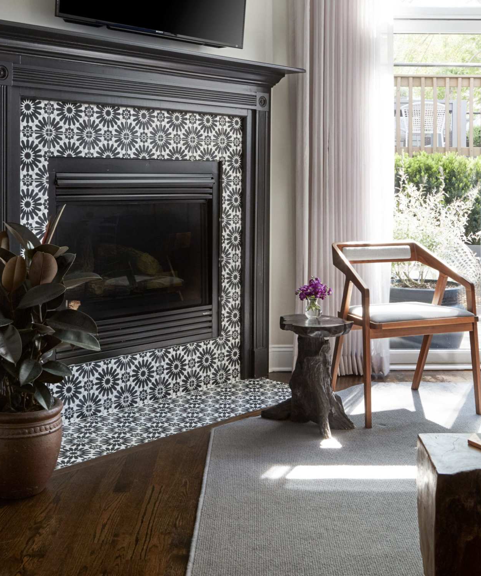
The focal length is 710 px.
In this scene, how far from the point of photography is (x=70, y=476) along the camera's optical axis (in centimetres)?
255

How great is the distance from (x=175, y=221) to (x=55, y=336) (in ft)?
4.60

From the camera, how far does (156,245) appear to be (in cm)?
355

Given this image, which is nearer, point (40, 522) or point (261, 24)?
point (40, 522)

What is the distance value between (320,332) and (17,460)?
1.34 metres

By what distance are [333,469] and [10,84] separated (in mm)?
1946

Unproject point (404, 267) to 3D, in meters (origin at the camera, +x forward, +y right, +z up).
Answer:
(4.24, 0.99, 0.12)

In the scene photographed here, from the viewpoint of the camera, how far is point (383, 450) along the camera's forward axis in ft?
9.17

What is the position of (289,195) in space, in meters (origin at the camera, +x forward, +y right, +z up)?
(4.13, 0.28, 0.54)

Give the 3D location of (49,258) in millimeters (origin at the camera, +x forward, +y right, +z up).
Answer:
(2268, -613, 95)

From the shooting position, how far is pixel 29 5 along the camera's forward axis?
2.92 m

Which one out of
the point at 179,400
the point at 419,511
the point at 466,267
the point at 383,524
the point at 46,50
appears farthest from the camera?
the point at 466,267

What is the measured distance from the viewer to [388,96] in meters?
4.01

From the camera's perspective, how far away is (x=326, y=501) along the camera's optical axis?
2310 millimetres

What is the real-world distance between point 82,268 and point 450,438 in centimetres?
202

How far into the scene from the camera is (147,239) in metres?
3.50

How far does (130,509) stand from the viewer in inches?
88.9

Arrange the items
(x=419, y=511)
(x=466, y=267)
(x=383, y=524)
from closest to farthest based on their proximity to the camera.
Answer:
(x=419, y=511) < (x=383, y=524) < (x=466, y=267)

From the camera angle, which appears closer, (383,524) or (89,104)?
(383,524)

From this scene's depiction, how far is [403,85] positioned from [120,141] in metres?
1.90

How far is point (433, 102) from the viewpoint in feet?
13.9

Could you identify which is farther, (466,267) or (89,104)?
(466,267)

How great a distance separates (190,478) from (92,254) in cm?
122
